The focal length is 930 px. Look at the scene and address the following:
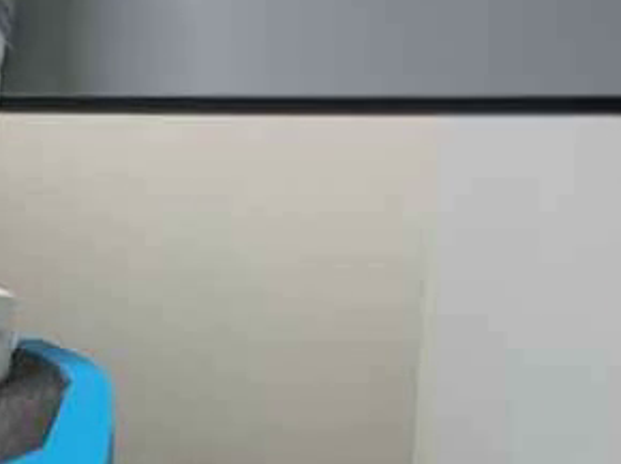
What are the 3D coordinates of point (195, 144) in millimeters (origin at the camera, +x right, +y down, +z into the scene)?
(-105, -81, 857)

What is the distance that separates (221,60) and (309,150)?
65.6 cm

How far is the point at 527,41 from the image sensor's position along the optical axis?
177mm

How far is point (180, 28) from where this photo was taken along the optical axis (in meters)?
0.19

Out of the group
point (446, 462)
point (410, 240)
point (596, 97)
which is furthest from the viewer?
point (410, 240)

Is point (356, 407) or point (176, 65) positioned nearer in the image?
point (176, 65)

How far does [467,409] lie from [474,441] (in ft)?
0.05

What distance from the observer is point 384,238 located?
2.753 ft

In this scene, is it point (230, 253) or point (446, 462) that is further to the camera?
point (230, 253)

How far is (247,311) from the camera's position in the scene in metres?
0.87

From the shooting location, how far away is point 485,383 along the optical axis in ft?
1.26

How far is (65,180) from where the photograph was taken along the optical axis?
2.911ft

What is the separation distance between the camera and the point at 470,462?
1.320 ft

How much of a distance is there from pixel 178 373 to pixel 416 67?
29.57 inches

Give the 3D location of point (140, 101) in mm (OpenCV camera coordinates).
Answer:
(-35, -27, 192)

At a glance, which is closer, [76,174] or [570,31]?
[570,31]

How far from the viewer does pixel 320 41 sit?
0.600 ft

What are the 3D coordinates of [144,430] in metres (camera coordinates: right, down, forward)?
(-0.166, 0.201, 0.918)

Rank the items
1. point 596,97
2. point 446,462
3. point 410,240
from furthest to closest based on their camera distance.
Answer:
point 410,240 > point 446,462 > point 596,97

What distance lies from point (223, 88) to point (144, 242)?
0.71m

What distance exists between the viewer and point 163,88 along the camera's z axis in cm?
18.7

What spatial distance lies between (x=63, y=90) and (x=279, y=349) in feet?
2.27
